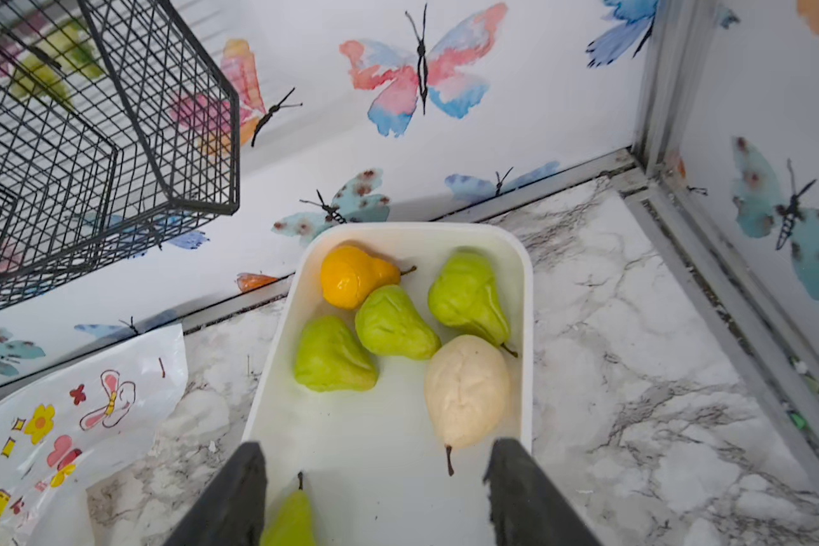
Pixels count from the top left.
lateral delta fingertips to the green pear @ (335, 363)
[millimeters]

Left by 33 mm.

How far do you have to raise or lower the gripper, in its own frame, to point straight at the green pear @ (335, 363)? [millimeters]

Down by 213 mm.

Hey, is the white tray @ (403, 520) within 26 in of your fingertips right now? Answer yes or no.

Yes.

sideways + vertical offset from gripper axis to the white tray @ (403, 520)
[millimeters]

Right by 31 mm, down by 299 mm.

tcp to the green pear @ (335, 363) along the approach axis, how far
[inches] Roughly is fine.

About 10 in.

